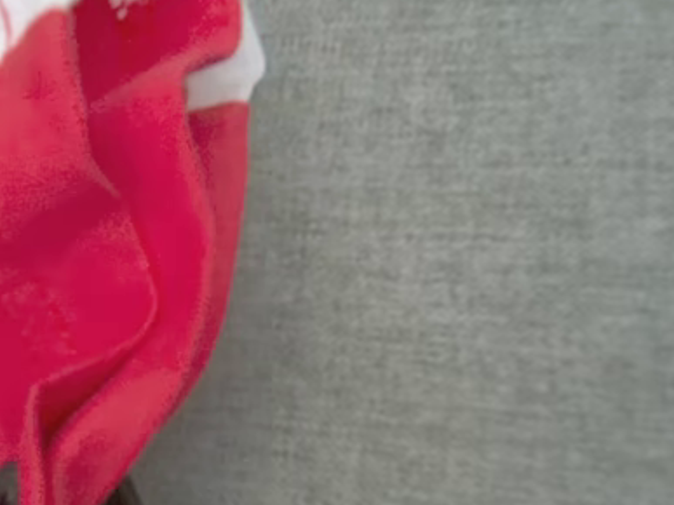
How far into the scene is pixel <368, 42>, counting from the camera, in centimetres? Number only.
14.7
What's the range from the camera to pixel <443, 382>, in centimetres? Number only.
12.1
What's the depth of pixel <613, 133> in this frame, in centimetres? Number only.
13.8
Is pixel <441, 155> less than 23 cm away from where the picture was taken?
yes
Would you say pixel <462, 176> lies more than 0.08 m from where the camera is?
yes
